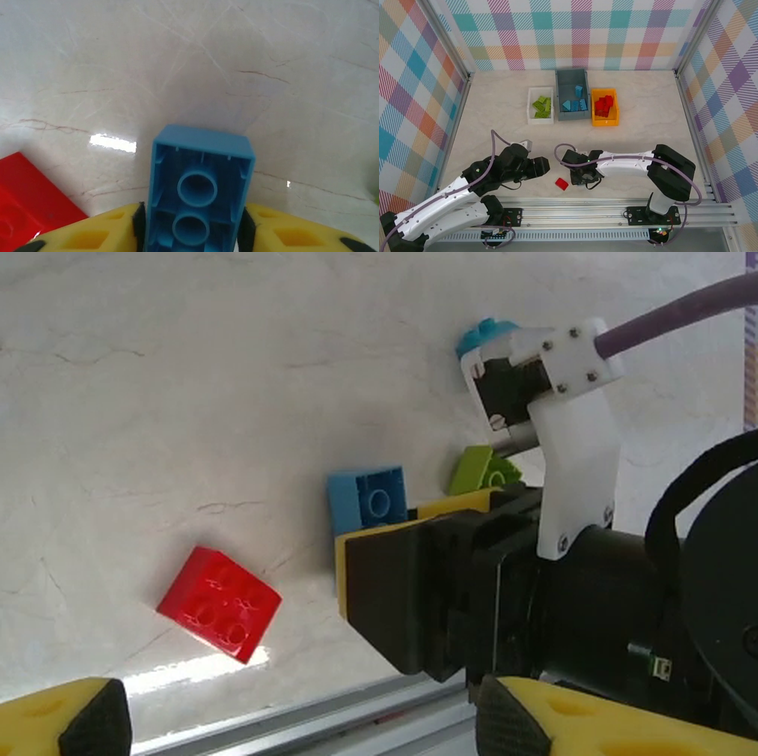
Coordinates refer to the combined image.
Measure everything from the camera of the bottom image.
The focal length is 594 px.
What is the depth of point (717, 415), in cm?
55.4
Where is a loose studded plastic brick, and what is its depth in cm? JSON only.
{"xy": [220, 603], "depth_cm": 23.3}
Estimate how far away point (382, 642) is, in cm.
23.0
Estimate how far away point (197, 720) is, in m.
0.25
